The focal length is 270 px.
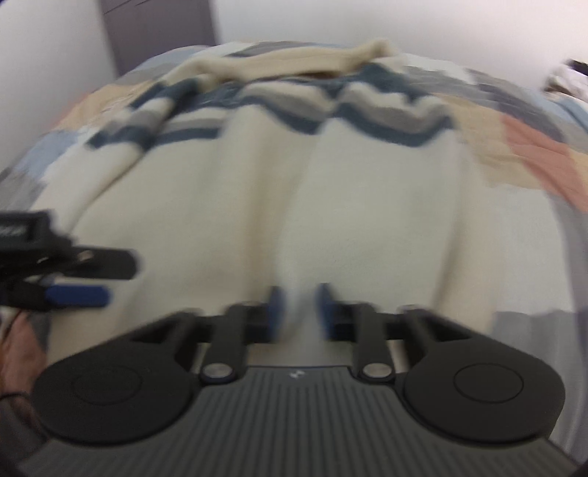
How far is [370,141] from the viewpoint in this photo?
9.98 inches

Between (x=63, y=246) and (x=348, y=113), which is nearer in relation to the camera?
(x=63, y=246)

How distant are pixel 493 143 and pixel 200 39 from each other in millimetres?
1417

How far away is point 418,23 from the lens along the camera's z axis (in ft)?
2.71

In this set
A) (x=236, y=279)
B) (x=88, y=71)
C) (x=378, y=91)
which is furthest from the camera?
(x=88, y=71)

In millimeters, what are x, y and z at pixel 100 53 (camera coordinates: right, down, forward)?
(-1249, -1102, 1110)

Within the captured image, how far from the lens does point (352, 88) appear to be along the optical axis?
0.31m

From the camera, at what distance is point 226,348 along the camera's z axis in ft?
0.22

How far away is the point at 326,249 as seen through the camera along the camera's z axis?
16.2 cm

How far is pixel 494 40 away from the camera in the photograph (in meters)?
0.74

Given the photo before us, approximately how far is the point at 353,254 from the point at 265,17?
129.0 centimetres

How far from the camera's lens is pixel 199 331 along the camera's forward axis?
0.260 feet

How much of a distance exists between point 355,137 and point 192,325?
233mm

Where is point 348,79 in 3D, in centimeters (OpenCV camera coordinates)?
(7.2, -21.6, 35.2)

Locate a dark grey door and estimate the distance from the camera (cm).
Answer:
(158,29), 107.1 cm

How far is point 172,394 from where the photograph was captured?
0.149 ft

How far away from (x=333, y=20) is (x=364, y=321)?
1.26m

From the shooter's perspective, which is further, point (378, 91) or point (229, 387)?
point (378, 91)
